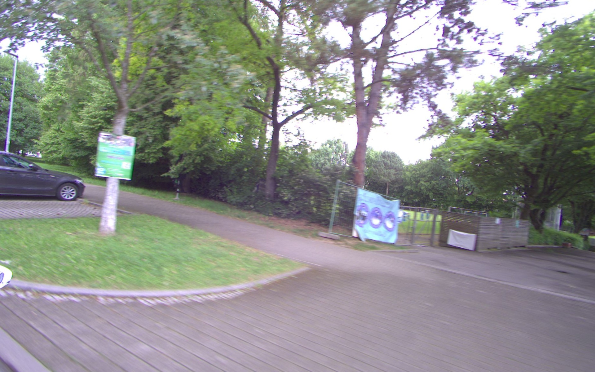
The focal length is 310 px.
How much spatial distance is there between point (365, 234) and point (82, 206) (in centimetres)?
958

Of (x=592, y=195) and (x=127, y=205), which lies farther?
(x=592, y=195)

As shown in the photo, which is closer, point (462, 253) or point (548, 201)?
point (462, 253)

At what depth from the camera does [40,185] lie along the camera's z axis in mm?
9626

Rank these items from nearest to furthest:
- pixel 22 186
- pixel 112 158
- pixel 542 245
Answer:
pixel 112 158
pixel 22 186
pixel 542 245

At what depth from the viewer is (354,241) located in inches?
426

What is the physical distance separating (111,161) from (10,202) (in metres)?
5.60

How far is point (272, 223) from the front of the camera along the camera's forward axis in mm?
11696

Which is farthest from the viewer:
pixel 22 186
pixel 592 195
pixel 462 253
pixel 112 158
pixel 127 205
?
pixel 592 195

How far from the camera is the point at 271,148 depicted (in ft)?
47.1

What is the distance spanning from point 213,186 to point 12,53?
13048mm

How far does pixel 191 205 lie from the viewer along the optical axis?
13.5 m

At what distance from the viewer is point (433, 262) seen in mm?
8896

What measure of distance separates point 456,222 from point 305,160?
315 inches

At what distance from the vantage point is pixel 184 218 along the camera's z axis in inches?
384

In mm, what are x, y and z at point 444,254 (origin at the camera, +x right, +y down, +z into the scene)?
(5694, 2257, 11923)

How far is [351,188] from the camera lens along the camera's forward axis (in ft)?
38.8

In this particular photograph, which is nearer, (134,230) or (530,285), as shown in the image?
(134,230)

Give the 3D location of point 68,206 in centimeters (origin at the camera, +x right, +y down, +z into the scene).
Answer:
(-702, 37, 930)

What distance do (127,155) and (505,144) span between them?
66.2 feet

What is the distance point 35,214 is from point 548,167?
28273 mm

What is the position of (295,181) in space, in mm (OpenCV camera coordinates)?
(-164, -534, 13143)

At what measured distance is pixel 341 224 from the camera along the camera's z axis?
11949mm
